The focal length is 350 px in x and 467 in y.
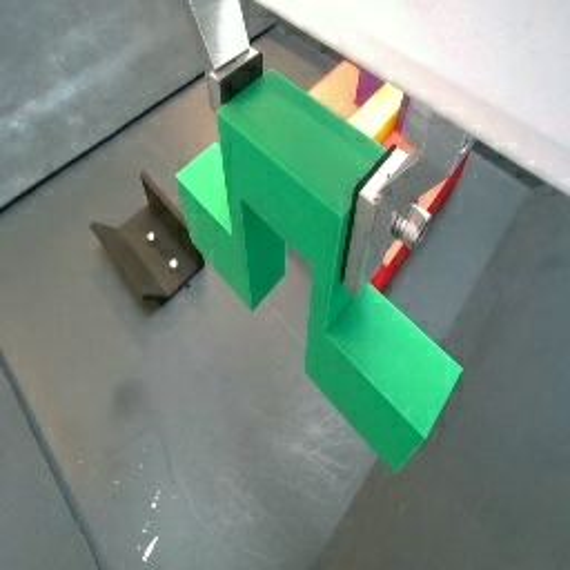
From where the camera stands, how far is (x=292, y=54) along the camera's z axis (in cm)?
68.1

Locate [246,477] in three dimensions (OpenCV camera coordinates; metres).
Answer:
(-0.033, 0.145, 0.346)

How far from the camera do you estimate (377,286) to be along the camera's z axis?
0.42 meters

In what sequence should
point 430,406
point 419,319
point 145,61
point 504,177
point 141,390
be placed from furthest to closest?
point 145,61 > point 504,177 > point 419,319 > point 141,390 > point 430,406

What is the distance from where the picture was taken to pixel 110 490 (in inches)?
13.36

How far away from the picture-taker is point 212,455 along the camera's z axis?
13.98 inches

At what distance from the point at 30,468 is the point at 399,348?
36.3cm

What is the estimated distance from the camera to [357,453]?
35.6 cm

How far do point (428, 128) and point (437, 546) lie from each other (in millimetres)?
253

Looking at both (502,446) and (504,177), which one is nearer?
(502,446)

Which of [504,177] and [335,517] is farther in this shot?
[504,177]

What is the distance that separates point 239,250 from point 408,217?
3.80 inches

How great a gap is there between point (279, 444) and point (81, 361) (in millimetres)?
240

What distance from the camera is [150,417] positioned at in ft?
1.22

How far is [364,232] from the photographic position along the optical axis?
11.0 cm

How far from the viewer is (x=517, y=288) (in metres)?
0.39

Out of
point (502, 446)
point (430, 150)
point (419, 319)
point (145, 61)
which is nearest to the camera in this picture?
point (430, 150)

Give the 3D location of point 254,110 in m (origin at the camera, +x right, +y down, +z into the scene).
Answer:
(-0.009, -0.050, 0.132)

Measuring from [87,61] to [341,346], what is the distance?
591 mm

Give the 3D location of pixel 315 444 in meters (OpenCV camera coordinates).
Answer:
(0.038, 0.124, 0.360)

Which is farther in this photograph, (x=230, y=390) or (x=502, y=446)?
(x=230, y=390)

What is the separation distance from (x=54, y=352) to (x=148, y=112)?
0.35 meters

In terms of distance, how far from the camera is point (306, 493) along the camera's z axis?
1.114 ft
